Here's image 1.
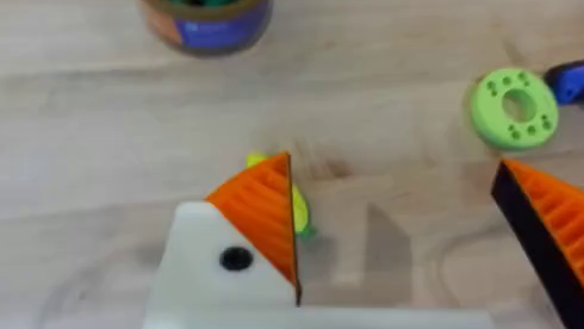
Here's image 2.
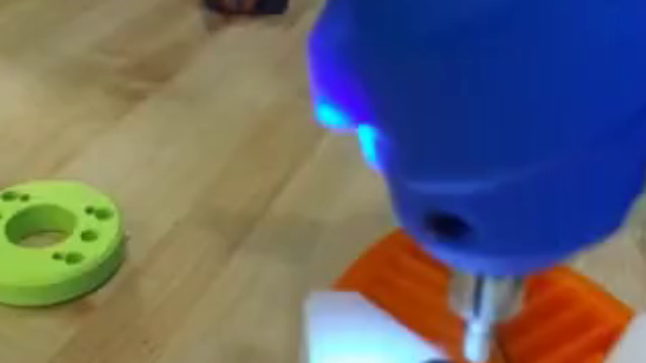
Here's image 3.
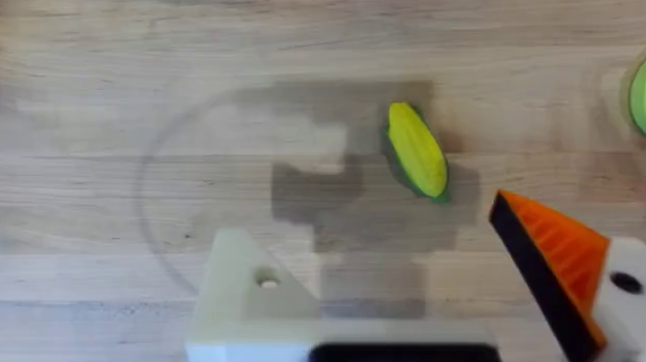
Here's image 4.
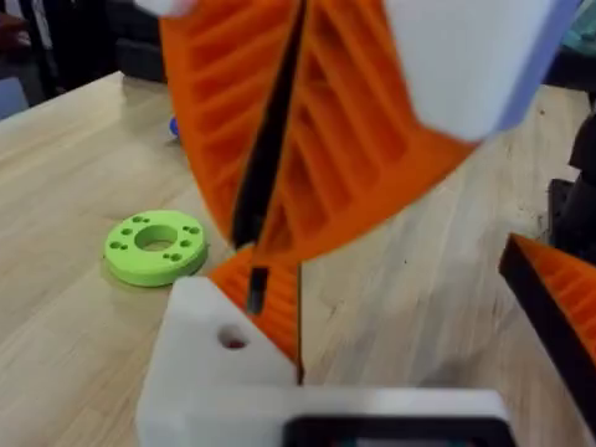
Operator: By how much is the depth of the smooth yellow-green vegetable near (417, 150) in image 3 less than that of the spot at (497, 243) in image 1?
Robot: 0.132 m
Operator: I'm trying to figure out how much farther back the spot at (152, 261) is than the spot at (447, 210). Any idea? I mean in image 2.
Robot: 0.287 m
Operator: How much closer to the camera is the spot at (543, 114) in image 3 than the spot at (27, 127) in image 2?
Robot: 0.172 m
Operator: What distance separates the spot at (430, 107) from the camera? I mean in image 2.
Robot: 0.111 m
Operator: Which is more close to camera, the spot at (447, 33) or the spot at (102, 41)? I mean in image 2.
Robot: the spot at (447, 33)
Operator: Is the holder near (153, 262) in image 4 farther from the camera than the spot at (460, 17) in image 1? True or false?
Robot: false
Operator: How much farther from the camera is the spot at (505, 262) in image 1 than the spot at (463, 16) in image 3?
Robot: 0.096 m
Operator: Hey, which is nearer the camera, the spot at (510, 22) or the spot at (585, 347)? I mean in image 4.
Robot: the spot at (510, 22)
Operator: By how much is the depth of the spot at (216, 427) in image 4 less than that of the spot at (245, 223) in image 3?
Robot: 0.249 m
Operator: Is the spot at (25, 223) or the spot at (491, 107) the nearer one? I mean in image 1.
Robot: the spot at (25, 223)
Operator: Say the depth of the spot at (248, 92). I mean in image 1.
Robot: 0.433 m
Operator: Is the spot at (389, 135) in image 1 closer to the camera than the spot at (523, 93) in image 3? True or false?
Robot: false
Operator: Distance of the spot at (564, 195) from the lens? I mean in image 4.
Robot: 0.506 m
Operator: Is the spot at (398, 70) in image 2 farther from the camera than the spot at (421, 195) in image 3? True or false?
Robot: false
